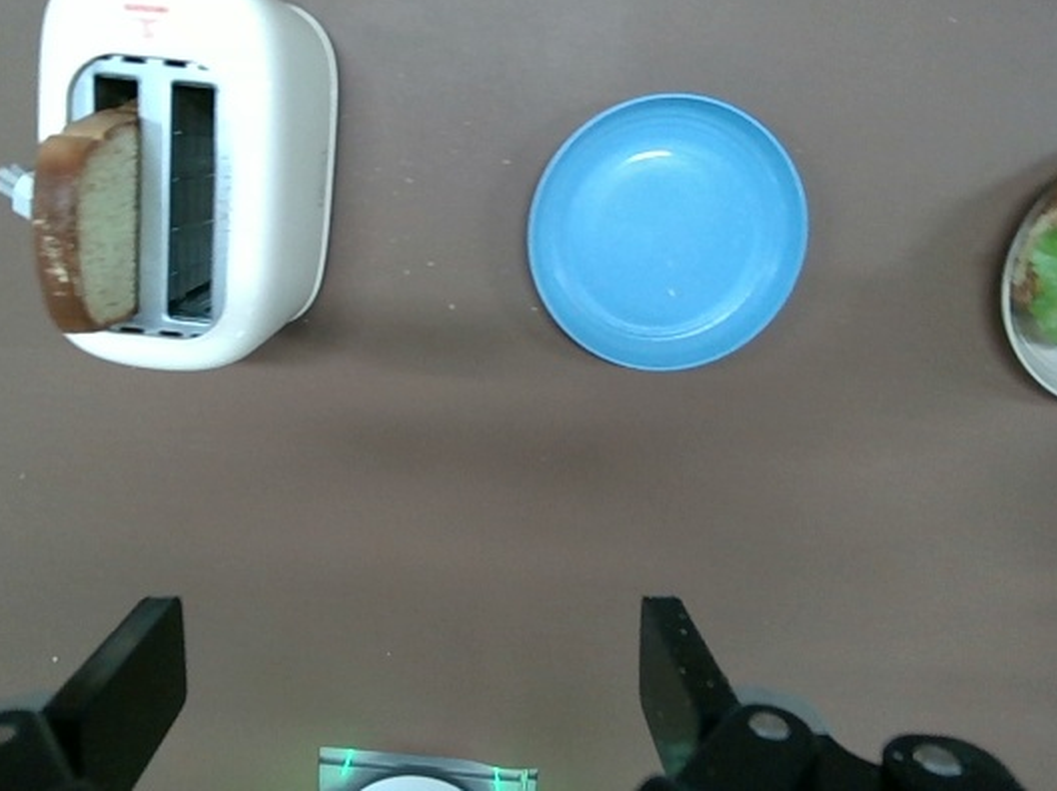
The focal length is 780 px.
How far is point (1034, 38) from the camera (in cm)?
54.0
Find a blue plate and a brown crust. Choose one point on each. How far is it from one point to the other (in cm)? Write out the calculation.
Blue plate: pixel (668, 220), depth ≈ 56.8 cm
Brown crust: pixel (64, 152), depth ≈ 35.1 cm
Gap in the image plane ≈ 33.2 cm
Depth gap = 56.8 − 35.1 = 21.7 cm
Straight-line distance = √(gap in the image plane² + depth gap²) = √(33.2² + 21.7²) = 39.7 cm
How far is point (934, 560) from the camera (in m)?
0.628
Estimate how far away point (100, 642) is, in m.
0.667
